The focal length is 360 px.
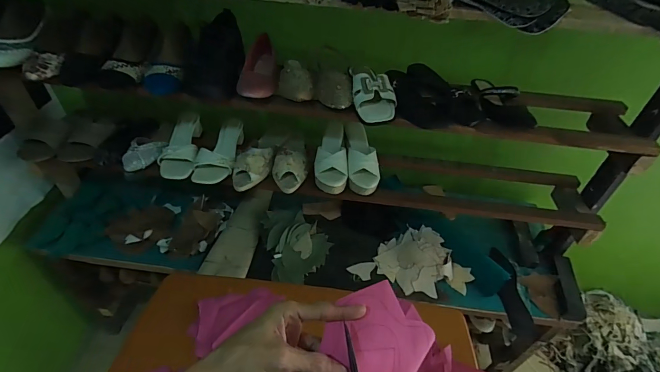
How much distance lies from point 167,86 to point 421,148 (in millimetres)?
800

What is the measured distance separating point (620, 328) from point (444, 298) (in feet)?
3.324

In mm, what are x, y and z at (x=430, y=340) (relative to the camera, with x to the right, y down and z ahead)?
(116, 177, 414)

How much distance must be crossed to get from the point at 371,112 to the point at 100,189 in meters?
0.914

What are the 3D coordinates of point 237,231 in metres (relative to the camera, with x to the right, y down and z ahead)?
(-0.257, 0.127, 1.000)

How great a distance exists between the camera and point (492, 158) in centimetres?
115.2

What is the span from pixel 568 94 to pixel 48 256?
59.55 inches

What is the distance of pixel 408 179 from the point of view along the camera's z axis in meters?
1.319

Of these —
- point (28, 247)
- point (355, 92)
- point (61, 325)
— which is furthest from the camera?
point (61, 325)

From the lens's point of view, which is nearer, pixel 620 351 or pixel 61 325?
pixel 61 325

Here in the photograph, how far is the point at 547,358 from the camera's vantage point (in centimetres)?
145.7

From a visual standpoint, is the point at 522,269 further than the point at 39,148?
Yes

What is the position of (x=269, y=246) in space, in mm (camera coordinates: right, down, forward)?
(-167, 166, 992)

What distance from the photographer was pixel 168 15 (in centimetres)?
87.6

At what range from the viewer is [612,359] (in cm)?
140.1

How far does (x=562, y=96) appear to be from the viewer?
3.110ft

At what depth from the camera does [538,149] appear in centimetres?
107.3

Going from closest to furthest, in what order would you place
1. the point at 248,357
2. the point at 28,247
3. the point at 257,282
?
1. the point at 248,357
2. the point at 257,282
3. the point at 28,247

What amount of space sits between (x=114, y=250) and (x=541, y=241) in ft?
4.119

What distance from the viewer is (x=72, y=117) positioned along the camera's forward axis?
102.1 centimetres

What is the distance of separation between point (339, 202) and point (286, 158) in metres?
0.330

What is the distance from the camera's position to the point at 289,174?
88.8cm
